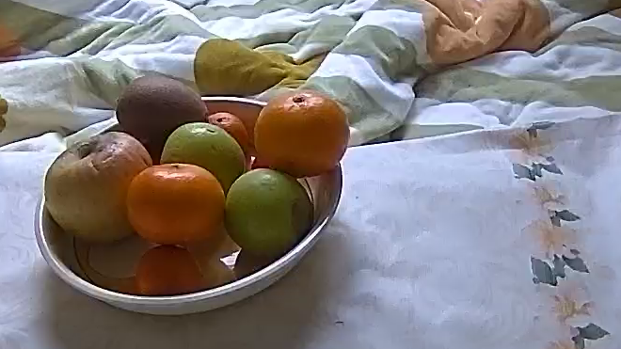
Q1. Give the 3D distance separating the kiwi at pixel column 152, row 103 and the bowl at pixel column 79, row 263.
A1. 0.117 meters

Q2. What does the orange at pixel column 304, row 128 measure across?
A2. 0.056 meters

